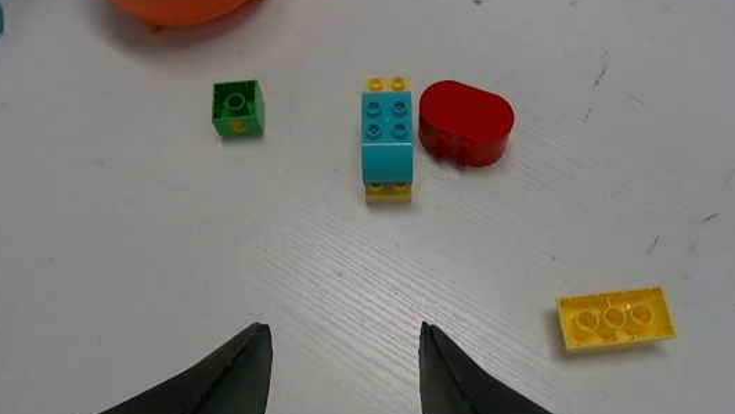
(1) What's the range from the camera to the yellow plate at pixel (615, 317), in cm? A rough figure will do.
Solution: 32
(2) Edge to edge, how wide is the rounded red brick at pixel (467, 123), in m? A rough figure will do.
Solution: 0.06
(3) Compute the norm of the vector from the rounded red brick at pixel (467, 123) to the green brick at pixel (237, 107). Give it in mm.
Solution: 164
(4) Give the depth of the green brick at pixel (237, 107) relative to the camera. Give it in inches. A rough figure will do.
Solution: 15
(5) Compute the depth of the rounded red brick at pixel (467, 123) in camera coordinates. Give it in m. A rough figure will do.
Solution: 0.35
